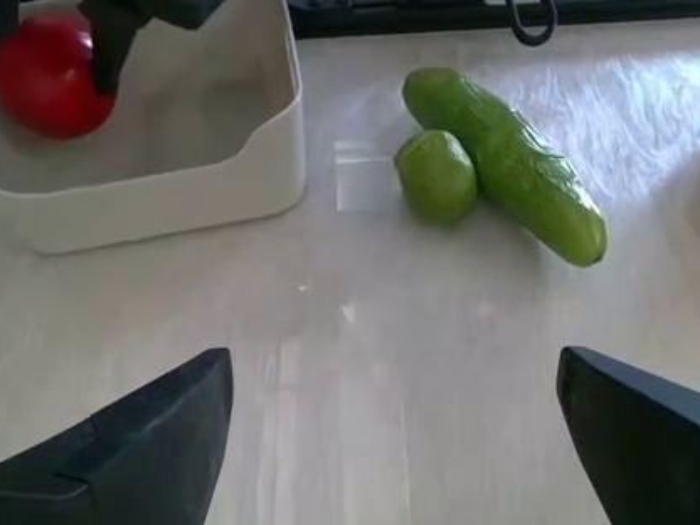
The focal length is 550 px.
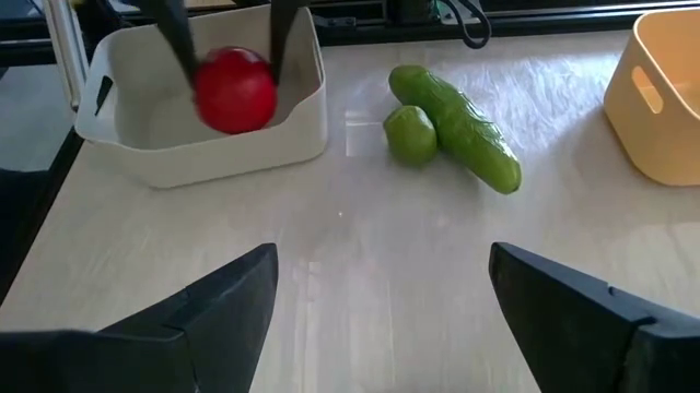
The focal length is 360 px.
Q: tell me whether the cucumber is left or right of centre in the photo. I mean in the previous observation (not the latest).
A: right
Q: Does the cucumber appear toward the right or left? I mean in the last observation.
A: right
